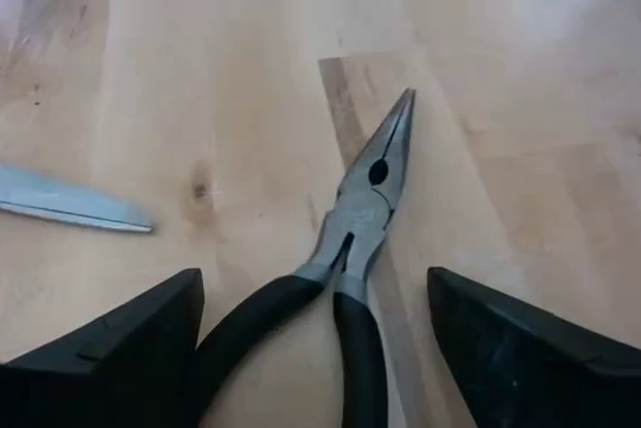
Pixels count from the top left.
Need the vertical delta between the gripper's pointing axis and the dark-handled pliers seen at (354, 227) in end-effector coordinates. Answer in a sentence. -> In the eye-in-hand camera, the up/down gap between the gripper's aim and the dark-handled pliers seen at (354, 227) is 1.1cm up.
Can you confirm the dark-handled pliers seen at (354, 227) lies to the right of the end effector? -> yes
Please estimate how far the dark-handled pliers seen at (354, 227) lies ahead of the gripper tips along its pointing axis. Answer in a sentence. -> For the fingertips to be even with the dark-handled pliers seen at (354, 227), the arm must advance 1.3cm.
